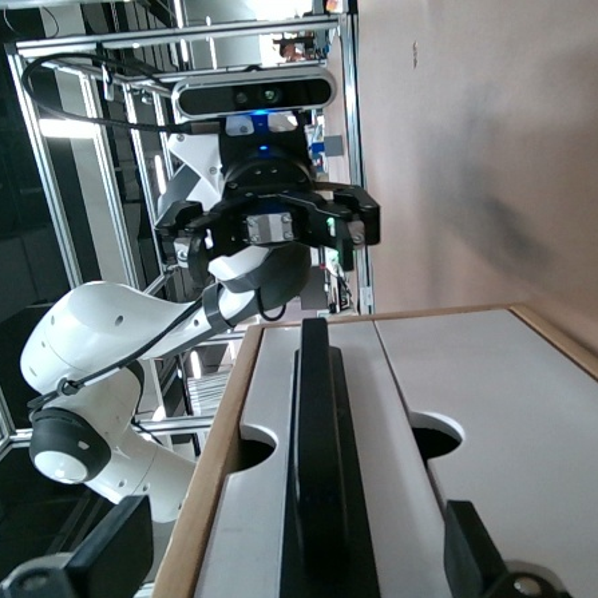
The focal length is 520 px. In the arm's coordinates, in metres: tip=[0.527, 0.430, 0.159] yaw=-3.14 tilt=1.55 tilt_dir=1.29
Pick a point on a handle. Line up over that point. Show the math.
Handle: at (323, 468)
Going straight down, the gripper lands at: (302, 511)
Offset right in the picture ≈ -0.013 m (measured in the arm's xy plane; from this camera angle, the point appears right of the landing spot)
Offset up in the picture ≈ 0.006 m
Picture right, in the arm's axes = (cos(yaw), sin(yaw)) = (cos(-3.14), sin(-3.14)) = (-1.000, -0.002)
Picture up, in the arm's axes = (-sin(yaw), cos(yaw)) = (0.002, -1.000)
Move = offset right * picture right + offset up * picture up = -0.013 * (-1.000, -0.002) + 0.006 * (0.002, -1.000) = (0.013, -0.006) m
New position = tip + move = (0.527, 0.430) + (0.013, -0.006) = (0.540, 0.424) m
Distance to move = sqrt(0.013^2 + (-0.006)^2) = 0.014 m
Already lined up (within 0.02 m)? 0.014 < 0.02, so yes
